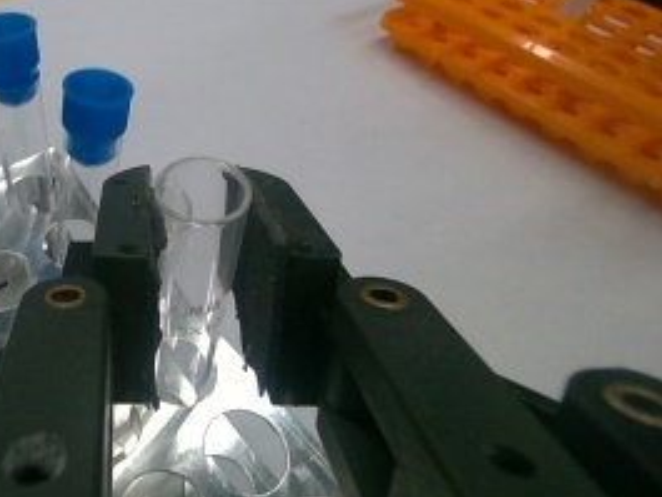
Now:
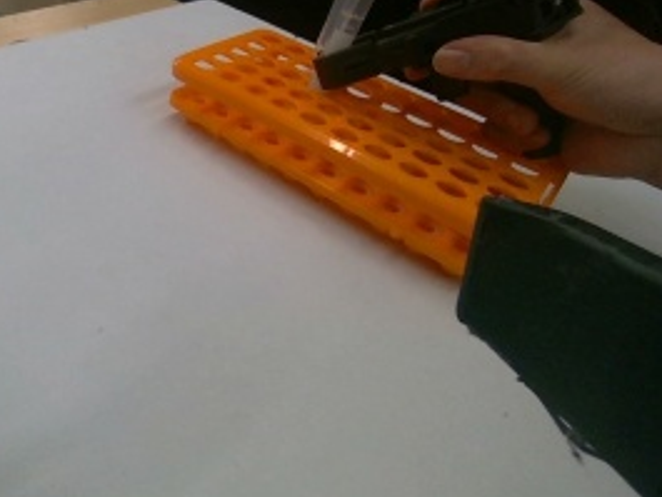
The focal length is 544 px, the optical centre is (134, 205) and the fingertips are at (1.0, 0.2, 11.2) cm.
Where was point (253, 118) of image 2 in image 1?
[483, 45]
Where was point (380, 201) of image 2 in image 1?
[639, 146]
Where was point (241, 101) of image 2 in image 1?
[472, 24]
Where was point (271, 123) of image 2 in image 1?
[508, 50]
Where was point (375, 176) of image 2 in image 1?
[641, 114]
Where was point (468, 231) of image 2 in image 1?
out of view
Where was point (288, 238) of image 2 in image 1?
[515, 177]
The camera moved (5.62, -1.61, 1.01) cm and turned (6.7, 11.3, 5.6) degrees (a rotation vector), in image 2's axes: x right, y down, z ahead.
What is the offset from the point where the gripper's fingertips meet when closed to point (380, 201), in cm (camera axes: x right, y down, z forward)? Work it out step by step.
Match in image 1: (639, 146)
Lens distortion: small
Without the rotation = (639, 146) rotated by (-6.7, -11.3, -5.6) degrees = (461, 177)
Shift in x = 461 − 380 = 81 px
Pixels from centre = 461 − 134 = 327 px
Depth = (focal length × move right − pixels from centre × move ahead) / shift = (544 × 5.62 − 327 × 1.01) / 81 = (3057.28 − 330.27) / 81 = 2727.01 / 81 = 33.7 cm
Right of the camera ≈ 15.4 cm
Down from the camera ≈ -0.3 cm
From the fingertips = (right, down, depth) − fingertips = (15.4, -0.3, 33.7) − (1.0, 0.2, 11.2) = (14.4, -0.5, 22.5) cm
Would closing now pinch that exact spot? no
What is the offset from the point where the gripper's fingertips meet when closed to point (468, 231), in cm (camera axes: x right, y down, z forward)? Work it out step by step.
Match in image 1: out of view, so can't triangulate
Depth ≈ 28.8 cm
Right of the camera = (x − centre x) × depth / focal length = (468 − 134) × 28.8 / 544 = 17.7 cm
Down from the camera = (y − centre y) × depth / focal length = (231 − 205) × 28.8 / 544 = 1.4 cm
From the fingertips = (right, down, depth) − fingertips = (17.7, 1.4, 28.8) − (1.0, 0.2, 11.2) = (16.7, 1.2, 17.6) cm
Would closing now pinch that exact spot? no
